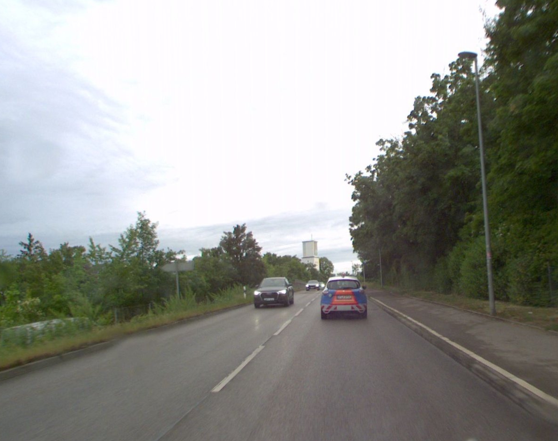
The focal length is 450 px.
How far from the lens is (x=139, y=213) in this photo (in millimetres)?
32650

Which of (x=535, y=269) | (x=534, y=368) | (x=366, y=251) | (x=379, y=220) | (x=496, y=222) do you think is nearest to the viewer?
(x=534, y=368)

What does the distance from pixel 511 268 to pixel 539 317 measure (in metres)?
4.44

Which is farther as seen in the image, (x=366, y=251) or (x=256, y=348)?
(x=366, y=251)

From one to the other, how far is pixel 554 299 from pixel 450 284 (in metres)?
11.9

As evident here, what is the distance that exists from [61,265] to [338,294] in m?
21.6

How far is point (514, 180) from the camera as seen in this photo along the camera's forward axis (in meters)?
14.3

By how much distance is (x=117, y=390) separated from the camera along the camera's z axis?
6.53m

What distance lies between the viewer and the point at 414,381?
6.10 m

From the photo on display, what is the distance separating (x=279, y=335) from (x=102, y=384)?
17.9 feet

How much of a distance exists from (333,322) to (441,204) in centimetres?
1202

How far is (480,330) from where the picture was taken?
9886 mm

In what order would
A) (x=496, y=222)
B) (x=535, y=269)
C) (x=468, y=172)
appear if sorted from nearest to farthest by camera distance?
(x=535, y=269) < (x=496, y=222) < (x=468, y=172)

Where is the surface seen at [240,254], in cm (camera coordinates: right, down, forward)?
(-336, 319, 4265)

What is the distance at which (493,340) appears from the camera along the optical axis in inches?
331

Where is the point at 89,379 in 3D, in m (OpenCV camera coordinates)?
(-2.97, 2.52, 7.40)

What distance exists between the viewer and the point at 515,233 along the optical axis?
51.8 feet

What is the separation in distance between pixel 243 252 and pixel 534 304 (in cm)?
3024

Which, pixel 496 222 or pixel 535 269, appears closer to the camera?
pixel 535 269

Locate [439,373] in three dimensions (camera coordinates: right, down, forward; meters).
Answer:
(2.45, 2.29, 6.48)

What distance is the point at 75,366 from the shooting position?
874cm

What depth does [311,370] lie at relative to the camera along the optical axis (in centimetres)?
708

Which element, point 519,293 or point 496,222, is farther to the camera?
point 496,222
